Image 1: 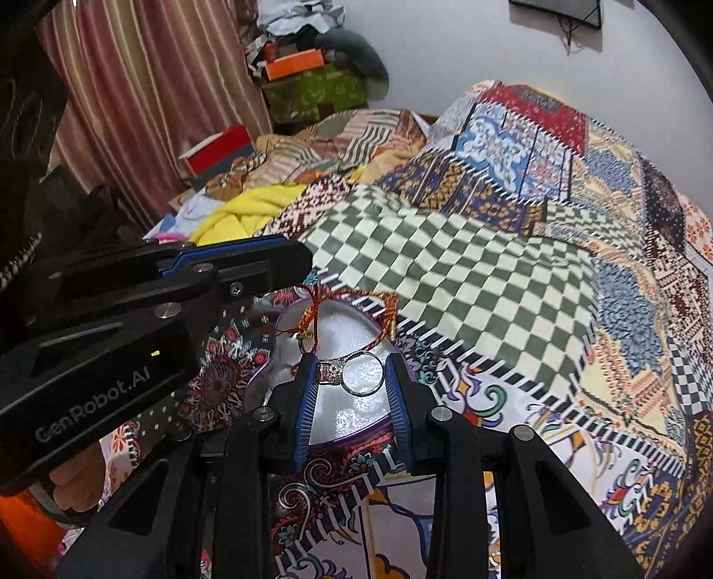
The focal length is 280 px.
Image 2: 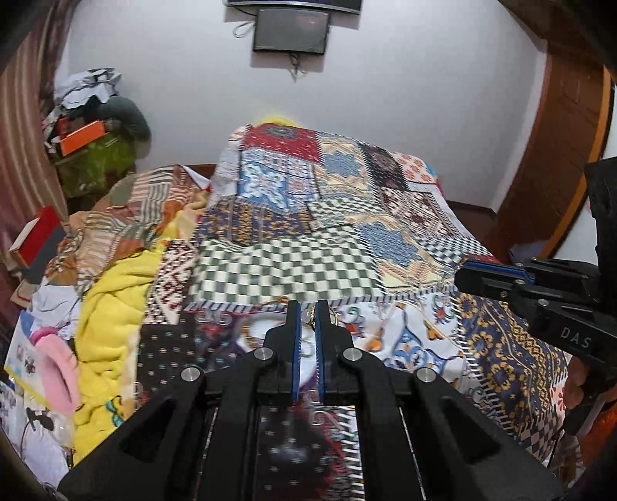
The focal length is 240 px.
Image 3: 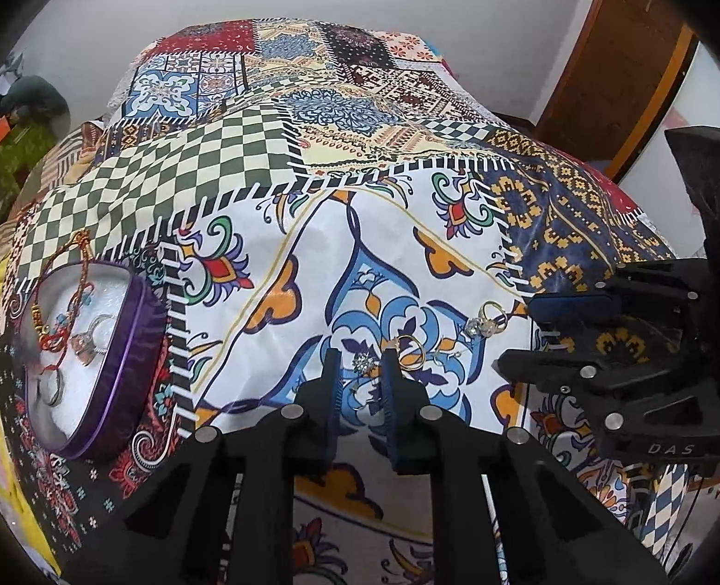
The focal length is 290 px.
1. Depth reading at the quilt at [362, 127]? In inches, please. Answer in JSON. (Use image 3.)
{"estimate_in": 7.8}
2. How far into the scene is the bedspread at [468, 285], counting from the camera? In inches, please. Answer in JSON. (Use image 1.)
{"estimate_in": 7.2}
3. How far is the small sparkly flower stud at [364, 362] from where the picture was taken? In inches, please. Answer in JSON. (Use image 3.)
{"estimate_in": 5.0}
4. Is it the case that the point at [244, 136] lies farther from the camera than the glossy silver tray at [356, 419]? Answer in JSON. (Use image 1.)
{"estimate": true}
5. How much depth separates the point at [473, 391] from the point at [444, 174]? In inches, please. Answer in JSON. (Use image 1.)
{"estimate_in": 8.3}
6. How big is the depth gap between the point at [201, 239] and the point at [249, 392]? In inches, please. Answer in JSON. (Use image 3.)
{"estimate_in": 0.8}
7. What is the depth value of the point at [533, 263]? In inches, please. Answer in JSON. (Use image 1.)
{"estimate_in": 7.0}
